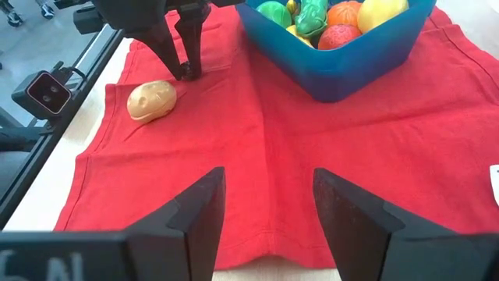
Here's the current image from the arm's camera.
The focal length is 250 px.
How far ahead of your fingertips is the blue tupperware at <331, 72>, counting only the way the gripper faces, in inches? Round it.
Close to 5 in.
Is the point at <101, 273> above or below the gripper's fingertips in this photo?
The point at <101, 273> appears below the gripper's fingertips in the photo.
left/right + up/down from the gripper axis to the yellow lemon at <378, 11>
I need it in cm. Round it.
It's 11 cm to the right and 9 cm up in the gripper's frame.
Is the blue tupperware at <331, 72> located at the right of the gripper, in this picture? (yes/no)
yes
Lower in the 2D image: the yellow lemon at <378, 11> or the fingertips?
The fingertips are lower in the 2D image.
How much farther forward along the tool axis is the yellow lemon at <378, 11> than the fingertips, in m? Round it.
The yellow lemon at <378, 11> is 0.16 m ahead.
